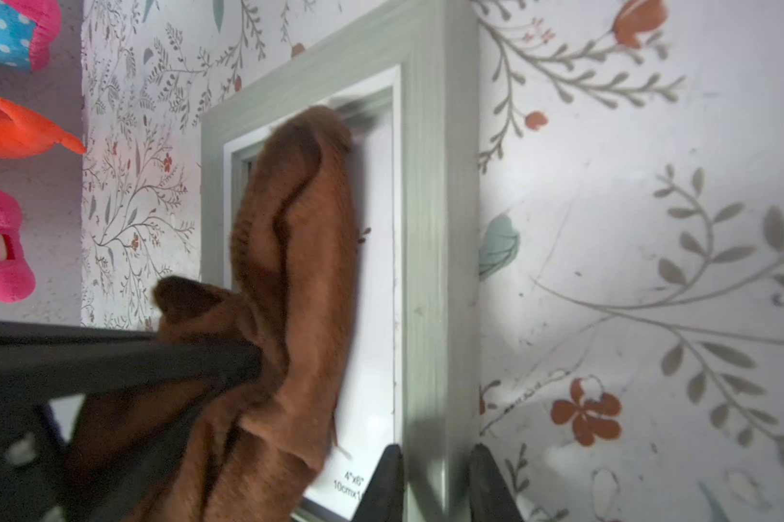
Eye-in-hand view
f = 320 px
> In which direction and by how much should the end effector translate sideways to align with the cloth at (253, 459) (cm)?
6.6 cm to the left.
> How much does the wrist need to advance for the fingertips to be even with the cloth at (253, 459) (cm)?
About 1.4 cm.
